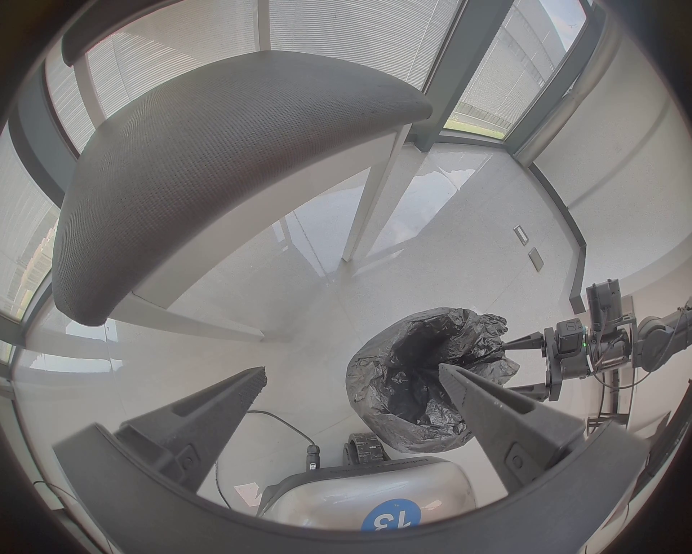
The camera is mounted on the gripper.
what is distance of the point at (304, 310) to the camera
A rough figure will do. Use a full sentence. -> The point at (304, 310) has a depth from the camera of 0.48 m.
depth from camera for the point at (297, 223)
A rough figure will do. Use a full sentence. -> The z-distance from the camera to the point at (297, 223) is 0.57 m.
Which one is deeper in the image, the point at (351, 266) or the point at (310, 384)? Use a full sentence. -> Of the point at (310, 384) and the point at (351, 266), the more remote from the camera is the point at (351, 266).
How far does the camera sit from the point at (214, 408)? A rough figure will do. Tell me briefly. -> The point at (214, 408) sits 0.05 m from the camera.
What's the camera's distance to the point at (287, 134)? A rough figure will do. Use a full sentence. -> The z-distance from the camera to the point at (287, 134) is 0.08 m.
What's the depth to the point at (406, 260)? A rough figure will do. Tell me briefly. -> The scene depth at the point at (406, 260) is 0.59 m.
